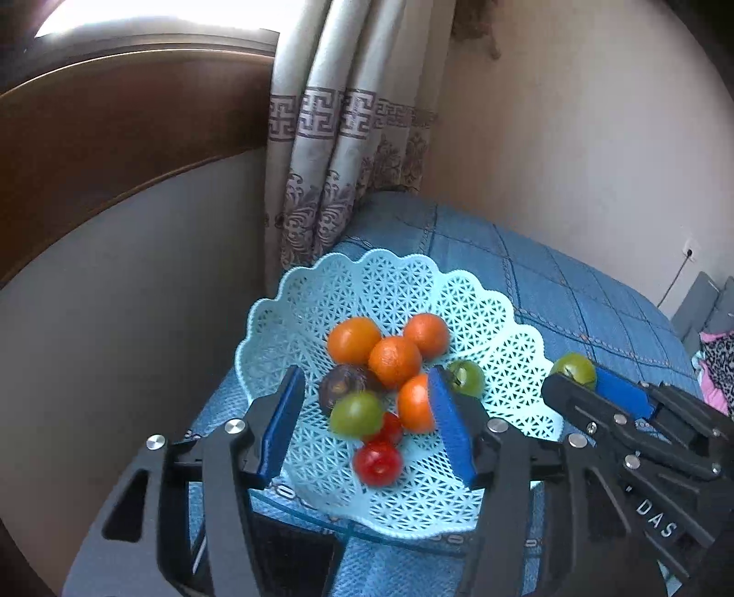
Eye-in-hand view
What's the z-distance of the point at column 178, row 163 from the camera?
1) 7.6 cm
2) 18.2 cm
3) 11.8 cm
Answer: 2
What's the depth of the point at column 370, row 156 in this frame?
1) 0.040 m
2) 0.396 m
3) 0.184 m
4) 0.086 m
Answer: 2
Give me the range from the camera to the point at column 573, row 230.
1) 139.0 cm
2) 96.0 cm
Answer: 2
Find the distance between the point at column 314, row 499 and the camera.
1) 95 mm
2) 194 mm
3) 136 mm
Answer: 1
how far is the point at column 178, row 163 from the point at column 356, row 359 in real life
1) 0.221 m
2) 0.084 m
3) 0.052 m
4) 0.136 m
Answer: 1
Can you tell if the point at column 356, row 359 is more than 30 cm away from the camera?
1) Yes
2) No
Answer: 2
